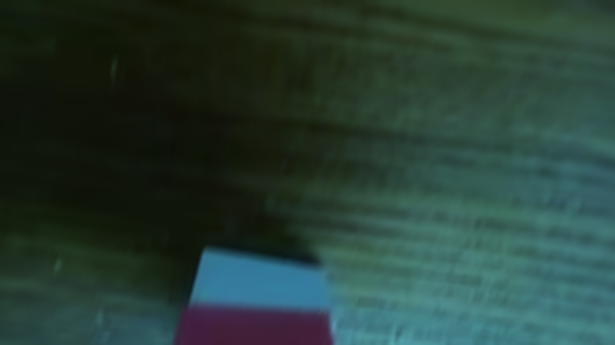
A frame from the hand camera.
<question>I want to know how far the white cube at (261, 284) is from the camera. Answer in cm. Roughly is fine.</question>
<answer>14</answer>
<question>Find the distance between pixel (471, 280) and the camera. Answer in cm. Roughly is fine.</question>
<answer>16</answer>
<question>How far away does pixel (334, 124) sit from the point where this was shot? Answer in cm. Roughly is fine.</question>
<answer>15</answer>
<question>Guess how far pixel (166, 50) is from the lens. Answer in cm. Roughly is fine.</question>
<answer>15</answer>
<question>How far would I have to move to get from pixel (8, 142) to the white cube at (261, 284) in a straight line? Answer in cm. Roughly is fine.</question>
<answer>6</answer>
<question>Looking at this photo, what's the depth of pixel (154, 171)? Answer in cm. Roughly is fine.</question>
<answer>15</answer>
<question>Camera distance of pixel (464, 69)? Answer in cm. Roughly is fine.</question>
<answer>15</answer>
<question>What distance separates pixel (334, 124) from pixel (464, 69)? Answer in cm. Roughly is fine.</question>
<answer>3</answer>
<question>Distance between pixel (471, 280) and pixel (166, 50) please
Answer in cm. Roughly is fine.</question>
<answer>8</answer>
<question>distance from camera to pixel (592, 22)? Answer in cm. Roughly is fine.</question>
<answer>15</answer>
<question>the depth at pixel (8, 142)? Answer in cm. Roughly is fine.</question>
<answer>15</answer>
